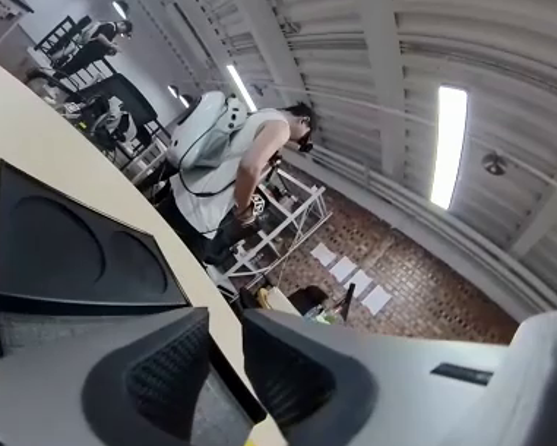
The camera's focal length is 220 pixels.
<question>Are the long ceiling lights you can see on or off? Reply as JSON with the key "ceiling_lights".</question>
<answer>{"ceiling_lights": "on"}</answer>
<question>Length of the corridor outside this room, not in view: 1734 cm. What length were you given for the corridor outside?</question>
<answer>The corridor outside is given as 1734 cm long.</answer>
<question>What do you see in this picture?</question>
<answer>Beyond two dark gripper fingers, a person in a light sleeveless top with a white backpack leans near a white frame, with a brick wall holding pale sheets and a white ceiling with bright lights around them.</answer>
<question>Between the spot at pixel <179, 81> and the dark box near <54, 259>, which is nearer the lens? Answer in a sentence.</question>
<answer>Weighing the dark box near <54, 259> against the spot at pixel <179, 81> for camera distance, the nearer is the dark box near <54, 259>.</answer>
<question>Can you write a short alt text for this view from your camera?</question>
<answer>A tilted wide-angle view past gripper fingers of a person with a backpack in a workshop-like room.</answer>
